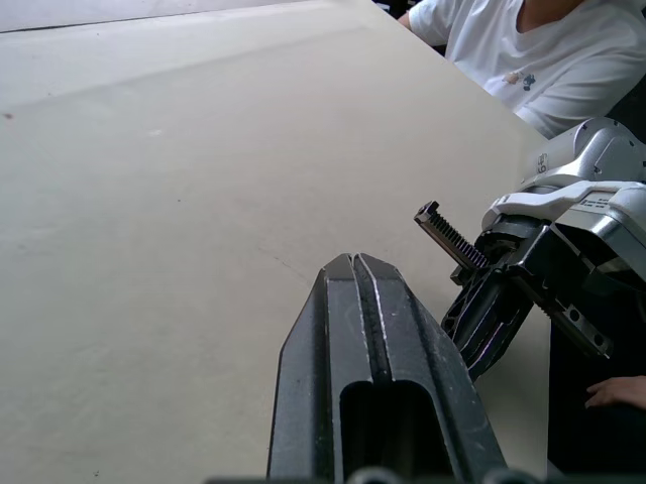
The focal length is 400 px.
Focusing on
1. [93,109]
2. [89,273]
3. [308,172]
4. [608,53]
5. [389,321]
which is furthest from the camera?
[608,53]

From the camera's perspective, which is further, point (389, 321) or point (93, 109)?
point (93, 109)

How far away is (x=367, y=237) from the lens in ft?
0.901

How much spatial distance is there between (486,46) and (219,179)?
792 millimetres

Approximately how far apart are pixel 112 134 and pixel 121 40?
4.31 inches

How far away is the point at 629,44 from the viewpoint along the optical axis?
2.200 feet

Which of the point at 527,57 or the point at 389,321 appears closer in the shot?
the point at 389,321

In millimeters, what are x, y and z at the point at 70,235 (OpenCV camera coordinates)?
(-118, -3, 183)

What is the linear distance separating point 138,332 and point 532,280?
177mm

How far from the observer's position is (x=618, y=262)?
0.160m

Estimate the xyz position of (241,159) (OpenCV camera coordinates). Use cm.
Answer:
(-5.6, -5.6, 27.3)

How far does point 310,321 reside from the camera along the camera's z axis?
0.071 meters

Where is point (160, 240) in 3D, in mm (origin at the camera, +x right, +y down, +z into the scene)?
(-83, 0, 204)

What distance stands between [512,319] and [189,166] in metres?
0.204

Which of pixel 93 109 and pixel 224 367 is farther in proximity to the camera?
pixel 93 109

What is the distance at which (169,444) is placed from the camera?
0.147 meters

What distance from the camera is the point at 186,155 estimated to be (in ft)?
0.830

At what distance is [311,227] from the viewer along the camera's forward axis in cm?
25.9

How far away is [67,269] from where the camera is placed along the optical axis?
17.3cm

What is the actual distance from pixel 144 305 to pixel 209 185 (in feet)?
0.304

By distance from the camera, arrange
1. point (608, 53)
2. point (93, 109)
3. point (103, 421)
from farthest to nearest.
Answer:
1. point (608, 53)
2. point (93, 109)
3. point (103, 421)

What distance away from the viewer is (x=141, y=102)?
0.265 meters

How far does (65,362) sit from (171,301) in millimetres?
48
